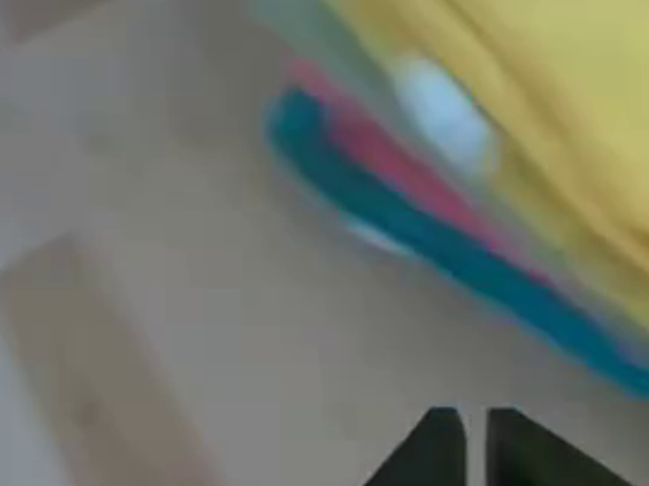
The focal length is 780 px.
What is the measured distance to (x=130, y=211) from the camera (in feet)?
0.871

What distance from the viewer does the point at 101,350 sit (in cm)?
25.0

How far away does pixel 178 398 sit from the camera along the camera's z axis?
0.789ft

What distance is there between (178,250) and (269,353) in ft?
0.153

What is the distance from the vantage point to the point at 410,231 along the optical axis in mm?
240

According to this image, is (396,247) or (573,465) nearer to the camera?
(573,465)

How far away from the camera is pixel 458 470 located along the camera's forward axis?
0.082 m

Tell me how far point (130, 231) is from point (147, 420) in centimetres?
6.3

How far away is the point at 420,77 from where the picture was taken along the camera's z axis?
174 millimetres

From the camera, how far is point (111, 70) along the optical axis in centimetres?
28.6

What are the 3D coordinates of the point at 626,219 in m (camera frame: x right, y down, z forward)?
(0.061, -0.005, 0.152)

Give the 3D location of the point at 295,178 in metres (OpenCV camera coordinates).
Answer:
(-0.009, -0.021, 0.261)

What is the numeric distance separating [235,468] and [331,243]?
7.6 centimetres

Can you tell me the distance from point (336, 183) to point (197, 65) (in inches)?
2.81

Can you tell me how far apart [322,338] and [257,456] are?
1.59 inches

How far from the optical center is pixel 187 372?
0.797 feet

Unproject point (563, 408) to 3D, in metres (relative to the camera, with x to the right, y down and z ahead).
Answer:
(0.071, 0.049, 0.223)

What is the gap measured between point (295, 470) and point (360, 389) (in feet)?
0.101

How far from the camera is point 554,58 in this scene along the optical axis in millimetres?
163
